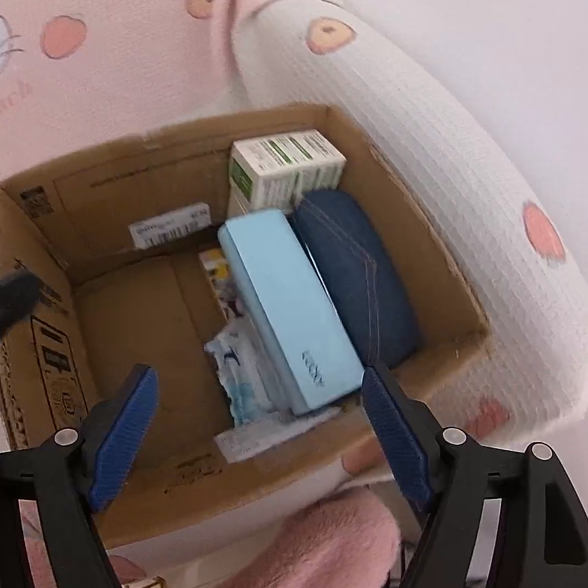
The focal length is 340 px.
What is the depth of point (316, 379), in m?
0.210
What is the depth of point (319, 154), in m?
0.253
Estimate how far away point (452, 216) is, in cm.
20.0
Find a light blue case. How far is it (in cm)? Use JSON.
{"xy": [290, 309], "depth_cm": 22.8}
